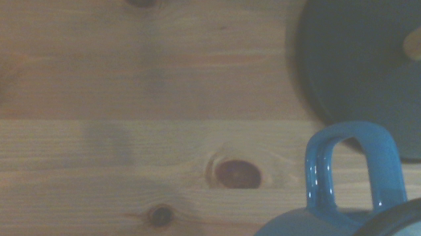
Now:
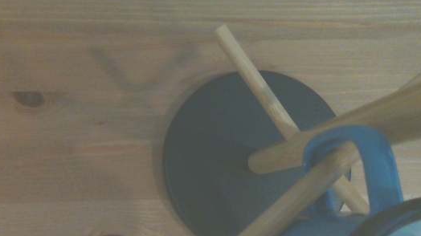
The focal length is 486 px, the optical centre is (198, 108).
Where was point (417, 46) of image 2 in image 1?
out of view
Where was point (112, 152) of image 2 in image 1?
[236, 63]
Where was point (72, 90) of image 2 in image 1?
out of view
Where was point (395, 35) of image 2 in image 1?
out of view
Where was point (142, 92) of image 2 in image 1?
out of view
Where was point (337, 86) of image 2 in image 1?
out of view
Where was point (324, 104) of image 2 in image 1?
out of view
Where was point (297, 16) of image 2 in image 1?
out of view
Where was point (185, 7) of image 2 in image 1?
out of view
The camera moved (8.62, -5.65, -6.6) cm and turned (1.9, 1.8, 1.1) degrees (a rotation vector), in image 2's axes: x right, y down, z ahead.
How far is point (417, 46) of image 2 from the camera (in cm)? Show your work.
Match in image 1: out of view, so can't triangulate
Depth by eye ≈ 44.2 cm
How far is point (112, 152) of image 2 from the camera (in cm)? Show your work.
Match in image 1: (236, 63)
Lens distortion: small
With the camera's turn undone = (236, 63) rotated by (-1.9, -1.8, -1.1) degrees = (220, 79)
Shift in x = 220 - 112 = 108 px
Pixels from centre = 220 - 198 = 22 px
Depth = (focal length * move right - pixels from centre * move ahead) / shift = (486 * 8.62 - 22 * (-6.6)) / 108 = (4189.32 - (-145.2)) / 108 = 4334.52 / 108 = 40.1 cm
